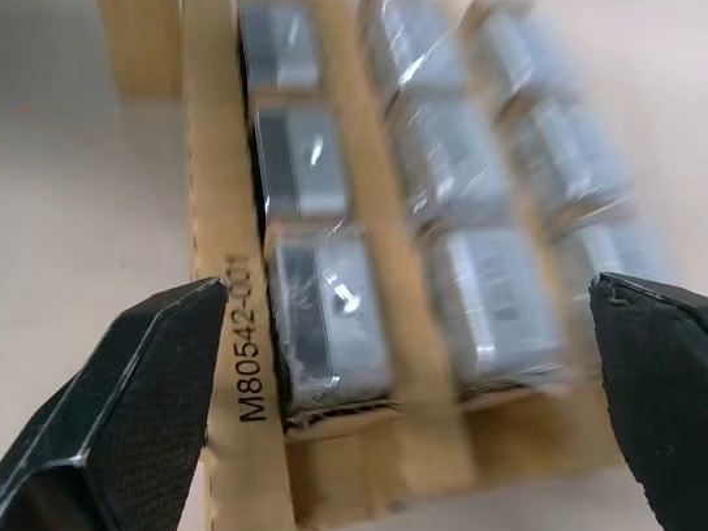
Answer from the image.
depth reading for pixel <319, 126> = 16 cm
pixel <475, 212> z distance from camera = 15 cm
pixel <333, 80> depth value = 18 cm
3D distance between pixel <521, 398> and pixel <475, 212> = 5 cm
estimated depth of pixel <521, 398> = 13 cm
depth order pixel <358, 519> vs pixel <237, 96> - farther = Pixel <237, 96>
